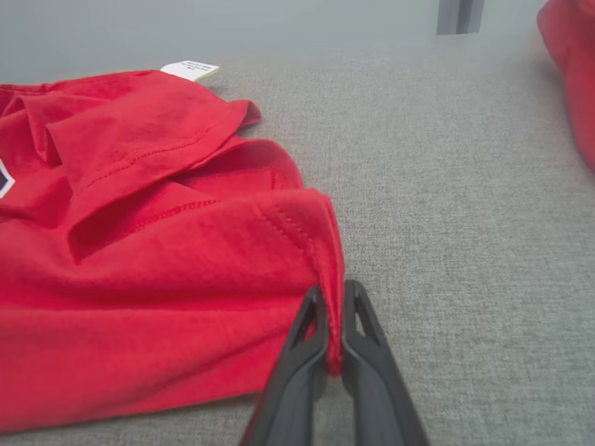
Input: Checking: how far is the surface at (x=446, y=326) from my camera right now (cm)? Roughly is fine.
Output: Approximately 12 cm.
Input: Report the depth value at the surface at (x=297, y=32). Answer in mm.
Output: Approximately 603 mm.
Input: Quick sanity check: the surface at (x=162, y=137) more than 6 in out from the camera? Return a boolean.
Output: True
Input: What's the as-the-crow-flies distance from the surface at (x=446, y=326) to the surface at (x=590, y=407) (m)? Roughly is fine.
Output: Approximately 0.05 m.
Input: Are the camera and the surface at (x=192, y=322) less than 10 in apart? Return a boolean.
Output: True
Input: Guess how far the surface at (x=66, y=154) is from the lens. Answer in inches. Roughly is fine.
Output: Approximately 7 in.
